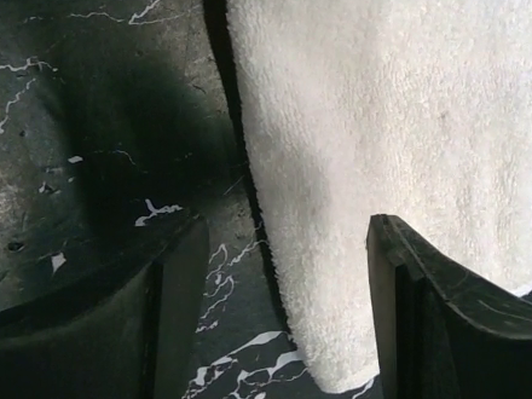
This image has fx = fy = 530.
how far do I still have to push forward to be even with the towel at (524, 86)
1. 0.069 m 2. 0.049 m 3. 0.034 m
1
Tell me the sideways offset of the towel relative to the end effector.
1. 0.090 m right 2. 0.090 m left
1
